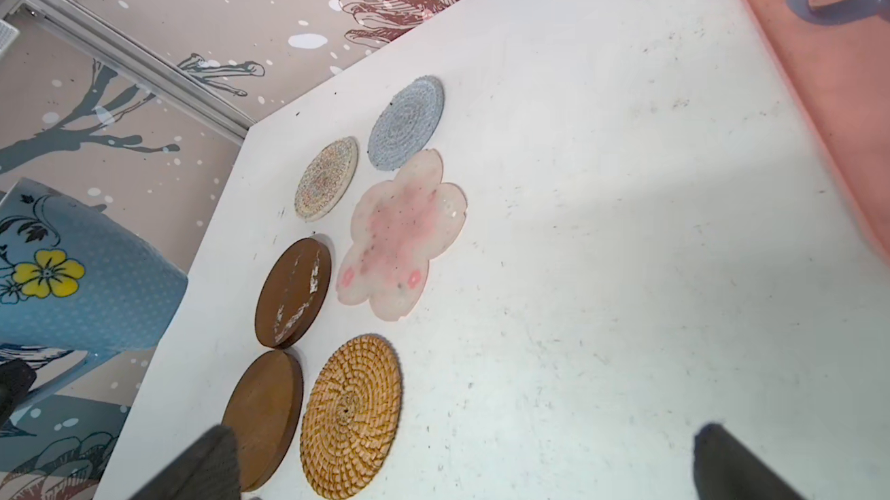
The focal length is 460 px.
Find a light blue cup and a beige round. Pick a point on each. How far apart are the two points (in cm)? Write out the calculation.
Light blue cup: pixel (55, 272), depth ≈ 24.8 cm
Beige round: pixel (326, 178), depth ≈ 54.3 cm
Difference across the image ≈ 7.7 cm
Depth difference = 54.3 - 24.8 = 29.5 cm
Straight-line distance = sqrt(difference across the image^2 + depth difference^2) = sqrt(7.7^2 + 29.5^2) = 30.5 cm
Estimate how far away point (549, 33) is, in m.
0.413
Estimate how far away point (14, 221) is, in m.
0.239
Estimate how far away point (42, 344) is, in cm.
25.8
